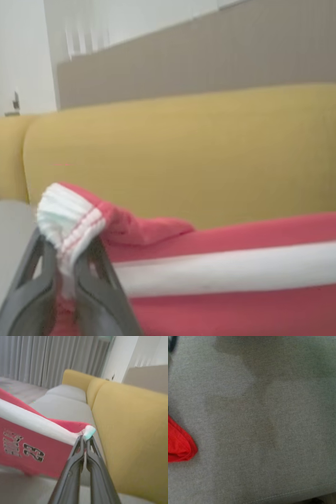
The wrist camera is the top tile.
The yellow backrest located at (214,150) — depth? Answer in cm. About 69.4 centimetres.
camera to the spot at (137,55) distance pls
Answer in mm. About 1259 millimetres.
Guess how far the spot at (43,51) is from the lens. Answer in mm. About 1649 millimetres.
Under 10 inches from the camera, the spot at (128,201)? Nope.
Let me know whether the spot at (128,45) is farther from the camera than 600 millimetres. Yep.
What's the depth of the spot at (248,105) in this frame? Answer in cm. About 70.3 centimetres.
